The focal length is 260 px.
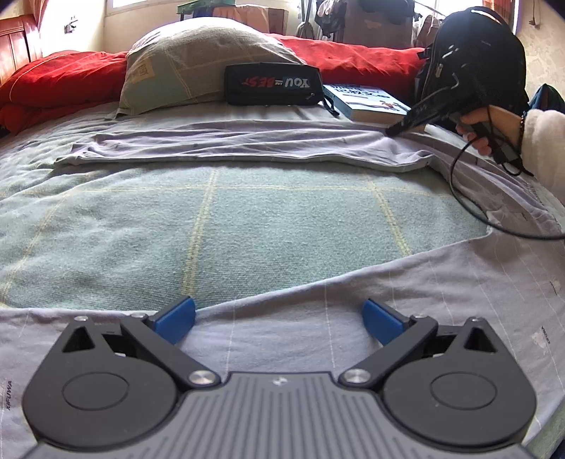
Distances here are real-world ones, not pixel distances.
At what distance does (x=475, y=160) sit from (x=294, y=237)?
399mm

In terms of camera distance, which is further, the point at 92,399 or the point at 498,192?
the point at 498,192

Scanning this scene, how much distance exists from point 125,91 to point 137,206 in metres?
0.41

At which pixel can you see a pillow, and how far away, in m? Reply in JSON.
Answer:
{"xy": [198, 64], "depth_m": 0.441}

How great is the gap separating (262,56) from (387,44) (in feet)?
5.09

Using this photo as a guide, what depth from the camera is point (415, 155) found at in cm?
28.8

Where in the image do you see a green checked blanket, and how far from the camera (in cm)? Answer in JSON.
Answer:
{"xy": [283, 219], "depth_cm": 20.3}

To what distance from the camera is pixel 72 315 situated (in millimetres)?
117

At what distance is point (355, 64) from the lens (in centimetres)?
64.8

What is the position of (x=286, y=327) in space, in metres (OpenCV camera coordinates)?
(0.004, 0.047, 0.134)

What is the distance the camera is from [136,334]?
0.07 meters

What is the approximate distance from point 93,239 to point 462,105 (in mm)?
456

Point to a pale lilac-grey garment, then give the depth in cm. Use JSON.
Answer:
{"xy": [247, 141], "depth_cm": 30.9}

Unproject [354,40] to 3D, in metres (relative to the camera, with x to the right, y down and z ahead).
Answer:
(0.504, -1.325, 1.340)

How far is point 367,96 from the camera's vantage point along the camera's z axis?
543 millimetres

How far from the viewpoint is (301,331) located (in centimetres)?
13.3

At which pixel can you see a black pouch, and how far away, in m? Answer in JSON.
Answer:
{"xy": [272, 85], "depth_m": 0.464}

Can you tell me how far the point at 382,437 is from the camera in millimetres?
40

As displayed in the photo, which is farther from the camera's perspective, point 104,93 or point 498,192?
point 104,93

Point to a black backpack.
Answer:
[473, 60]

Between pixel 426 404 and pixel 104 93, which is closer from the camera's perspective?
pixel 426 404

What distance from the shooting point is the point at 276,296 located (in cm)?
14.7
